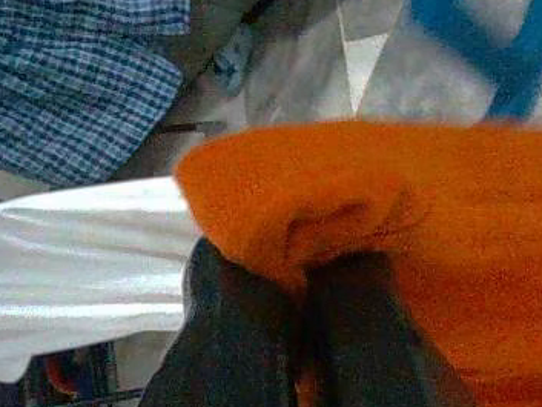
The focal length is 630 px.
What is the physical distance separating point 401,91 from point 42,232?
62.1 cm

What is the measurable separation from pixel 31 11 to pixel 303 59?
0.54 meters

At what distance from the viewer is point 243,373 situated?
0.204 ft

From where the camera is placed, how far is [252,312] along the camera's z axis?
67 mm

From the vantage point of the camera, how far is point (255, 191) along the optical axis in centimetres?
7.1

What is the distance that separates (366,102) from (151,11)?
40.4cm

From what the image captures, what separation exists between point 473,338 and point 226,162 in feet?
0.18

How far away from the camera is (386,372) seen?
64mm

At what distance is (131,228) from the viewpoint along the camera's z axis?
2.124 feet

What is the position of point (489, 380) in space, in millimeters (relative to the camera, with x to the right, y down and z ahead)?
(36, 29, 103)

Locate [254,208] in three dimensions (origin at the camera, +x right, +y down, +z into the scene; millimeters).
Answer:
(-2, 1, 70)

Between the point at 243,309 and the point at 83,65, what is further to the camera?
the point at 83,65

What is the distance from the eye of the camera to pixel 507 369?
105 mm

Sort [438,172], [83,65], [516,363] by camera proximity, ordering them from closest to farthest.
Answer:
[438,172] < [516,363] < [83,65]

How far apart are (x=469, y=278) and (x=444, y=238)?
0.045ft

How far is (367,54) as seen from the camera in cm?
106.3

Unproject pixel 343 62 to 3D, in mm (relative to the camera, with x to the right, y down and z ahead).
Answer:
(125, -247, 1106)

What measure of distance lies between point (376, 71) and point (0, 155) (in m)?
0.60

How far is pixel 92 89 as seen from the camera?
2.810 feet

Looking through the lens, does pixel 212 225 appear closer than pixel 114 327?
Yes

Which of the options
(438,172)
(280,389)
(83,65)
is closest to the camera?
(280,389)

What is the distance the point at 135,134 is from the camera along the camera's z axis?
90.6 cm
